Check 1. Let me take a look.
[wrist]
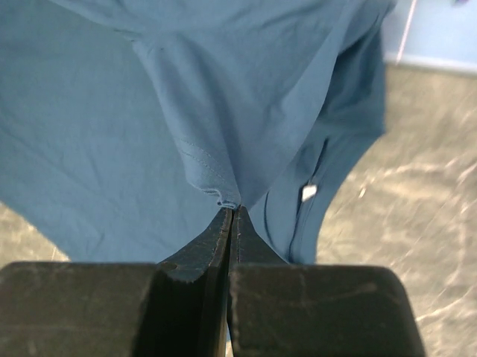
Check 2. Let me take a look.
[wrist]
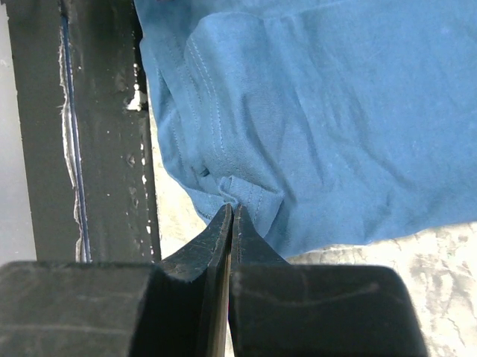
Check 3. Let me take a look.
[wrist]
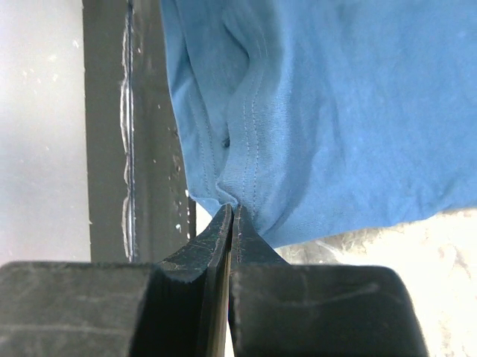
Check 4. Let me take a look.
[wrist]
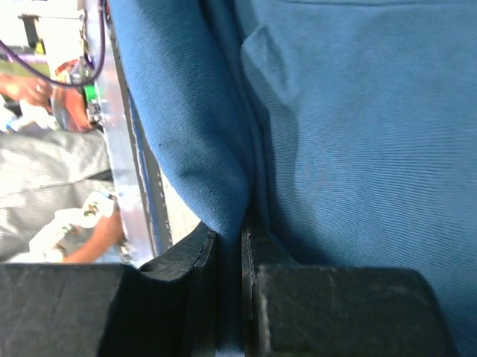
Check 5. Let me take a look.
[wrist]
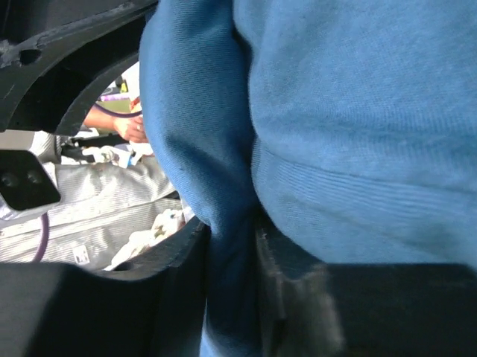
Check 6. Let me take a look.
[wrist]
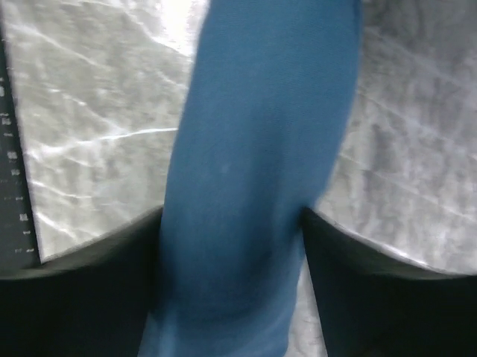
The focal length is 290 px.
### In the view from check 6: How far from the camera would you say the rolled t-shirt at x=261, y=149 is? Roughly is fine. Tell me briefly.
Roughly 5 inches.

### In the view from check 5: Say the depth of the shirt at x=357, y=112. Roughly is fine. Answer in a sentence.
Its depth is about 3 inches.

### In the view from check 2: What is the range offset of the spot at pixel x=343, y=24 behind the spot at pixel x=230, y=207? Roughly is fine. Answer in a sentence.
The spot at pixel x=343, y=24 is farther by 1 inch.

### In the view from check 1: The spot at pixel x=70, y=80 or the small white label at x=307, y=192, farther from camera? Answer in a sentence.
The spot at pixel x=70, y=80 is farther.

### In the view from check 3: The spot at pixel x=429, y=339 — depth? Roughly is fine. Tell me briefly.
About 8 inches.

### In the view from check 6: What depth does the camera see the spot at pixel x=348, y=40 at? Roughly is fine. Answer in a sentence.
It's 6 inches away.

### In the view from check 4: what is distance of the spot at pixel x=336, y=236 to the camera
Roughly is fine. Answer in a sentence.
It's about 4 inches away.

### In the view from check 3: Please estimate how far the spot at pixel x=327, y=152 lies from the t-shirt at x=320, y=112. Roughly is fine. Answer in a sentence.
They're about 1 inch apart.

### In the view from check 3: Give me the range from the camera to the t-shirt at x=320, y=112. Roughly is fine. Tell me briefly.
Estimated at 7 inches.

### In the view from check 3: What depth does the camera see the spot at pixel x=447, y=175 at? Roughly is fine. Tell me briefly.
7 inches, roughly.

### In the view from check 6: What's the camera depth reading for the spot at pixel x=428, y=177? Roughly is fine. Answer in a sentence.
I'd say 7 inches.

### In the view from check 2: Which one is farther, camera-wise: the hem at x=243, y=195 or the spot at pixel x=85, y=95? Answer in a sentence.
That's the spot at pixel x=85, y=95.

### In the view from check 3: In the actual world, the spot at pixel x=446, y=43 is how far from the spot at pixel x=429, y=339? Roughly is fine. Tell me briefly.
8 inches

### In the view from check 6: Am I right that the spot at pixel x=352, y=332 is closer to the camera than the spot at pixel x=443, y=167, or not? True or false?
true

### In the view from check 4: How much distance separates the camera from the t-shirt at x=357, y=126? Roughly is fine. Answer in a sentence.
The depth is 3 inches.

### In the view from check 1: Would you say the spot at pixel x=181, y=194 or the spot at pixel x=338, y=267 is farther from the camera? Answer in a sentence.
The spot at pixel x=181, y=194 is the more distant one.

